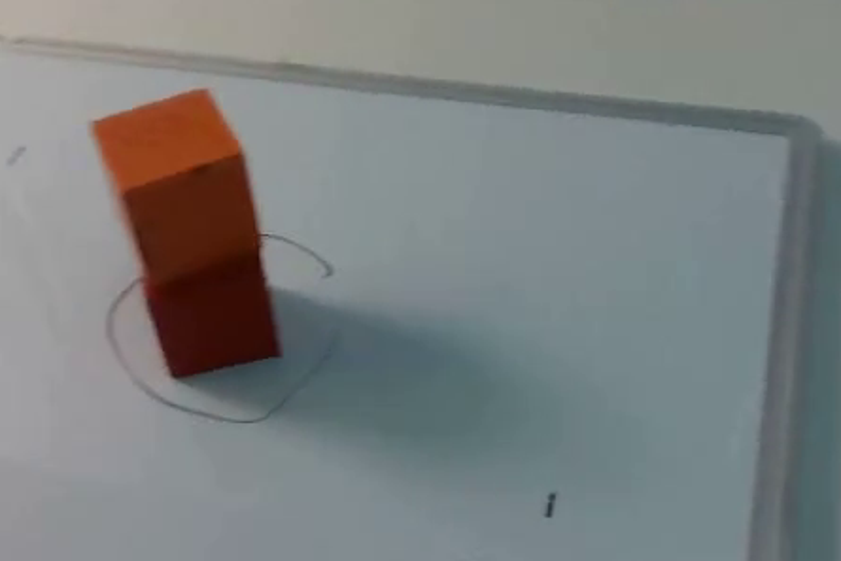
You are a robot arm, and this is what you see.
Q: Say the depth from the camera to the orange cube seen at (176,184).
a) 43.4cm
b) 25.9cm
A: a) 43.4cm
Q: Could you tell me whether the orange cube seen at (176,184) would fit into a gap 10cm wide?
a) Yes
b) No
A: a) Yes
